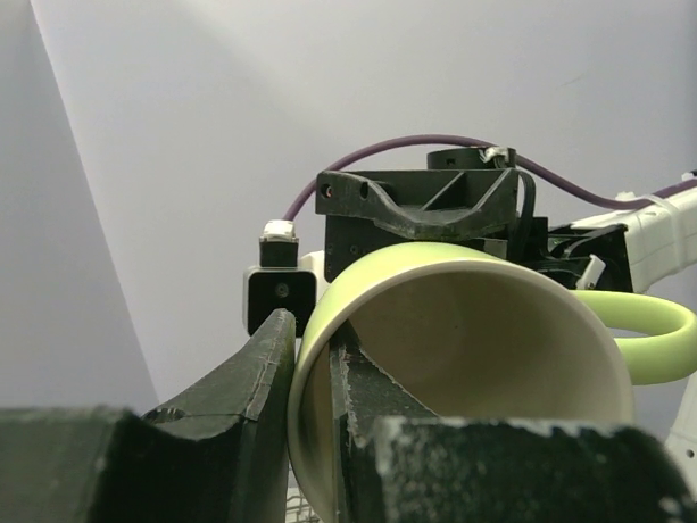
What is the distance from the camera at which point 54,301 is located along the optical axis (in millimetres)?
752

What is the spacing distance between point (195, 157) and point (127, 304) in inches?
12.25

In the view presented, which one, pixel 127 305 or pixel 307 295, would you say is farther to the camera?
pixel 127 305

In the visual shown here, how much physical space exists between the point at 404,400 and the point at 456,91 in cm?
72.1

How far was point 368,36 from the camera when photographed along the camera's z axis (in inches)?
29.07

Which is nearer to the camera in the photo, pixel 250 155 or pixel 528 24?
pixel 528 24

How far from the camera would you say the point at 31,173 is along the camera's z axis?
2.481ft

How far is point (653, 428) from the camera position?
72.8 centimetres

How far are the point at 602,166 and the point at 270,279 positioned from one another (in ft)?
1.992

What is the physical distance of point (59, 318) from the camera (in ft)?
2.476

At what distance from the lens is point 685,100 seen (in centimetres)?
67.9

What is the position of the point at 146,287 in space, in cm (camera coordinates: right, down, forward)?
(-37.4, 4.7, 89.1)

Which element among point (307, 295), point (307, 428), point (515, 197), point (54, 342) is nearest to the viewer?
point (307, 428)

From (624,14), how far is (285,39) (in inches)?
18.75

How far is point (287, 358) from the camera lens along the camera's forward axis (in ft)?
0.371

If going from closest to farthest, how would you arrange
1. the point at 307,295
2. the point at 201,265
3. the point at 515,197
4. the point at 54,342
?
the point at 515,197, the point at 307,295, the point at 54,342, the point at 201,265

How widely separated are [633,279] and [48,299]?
2.553 feet

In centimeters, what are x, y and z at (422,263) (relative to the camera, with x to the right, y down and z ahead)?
(1.7, 0.0, 11.4)

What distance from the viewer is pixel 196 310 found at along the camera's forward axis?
877mm

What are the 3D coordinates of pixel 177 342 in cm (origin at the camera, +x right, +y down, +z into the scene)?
(-31.8, 15.1, 89.8)

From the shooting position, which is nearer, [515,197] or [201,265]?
[515,197]

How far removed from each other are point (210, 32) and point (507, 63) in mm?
461

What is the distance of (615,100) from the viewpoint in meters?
0.698
